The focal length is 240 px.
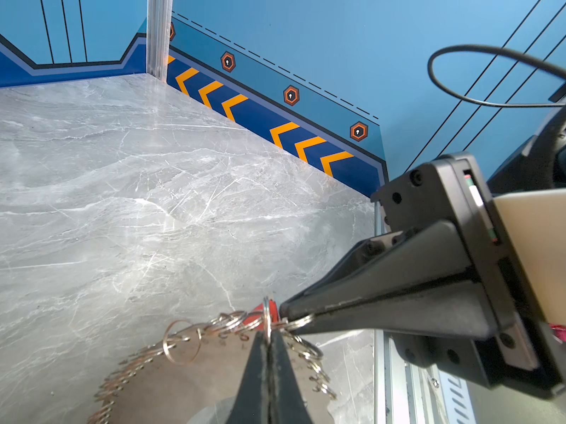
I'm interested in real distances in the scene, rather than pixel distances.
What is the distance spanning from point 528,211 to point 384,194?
63 mm

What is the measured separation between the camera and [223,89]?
67.1 cm

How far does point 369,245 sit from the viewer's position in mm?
149

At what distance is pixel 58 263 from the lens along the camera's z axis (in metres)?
0.233

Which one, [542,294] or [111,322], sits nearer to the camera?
[542,294]

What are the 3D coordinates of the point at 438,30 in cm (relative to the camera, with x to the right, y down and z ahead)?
(30.8, -33.8, 48.8)

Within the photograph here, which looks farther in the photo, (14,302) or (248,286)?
(248,286)

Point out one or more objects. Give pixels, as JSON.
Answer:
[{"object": "thin silver keyring", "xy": [267, 315]}]

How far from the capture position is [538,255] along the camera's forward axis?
0.102 meters

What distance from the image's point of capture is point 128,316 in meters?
0.228

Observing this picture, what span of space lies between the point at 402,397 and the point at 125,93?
0.714m

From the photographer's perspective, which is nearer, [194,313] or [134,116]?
[194,313]

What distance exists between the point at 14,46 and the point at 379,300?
2.238 ft

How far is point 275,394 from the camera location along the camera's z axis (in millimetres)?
65

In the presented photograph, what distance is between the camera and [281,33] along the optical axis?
0.569m

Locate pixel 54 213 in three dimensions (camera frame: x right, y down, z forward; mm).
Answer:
(-273, 2, 266)

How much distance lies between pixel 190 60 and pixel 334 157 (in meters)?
0.488

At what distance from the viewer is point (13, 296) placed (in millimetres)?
200
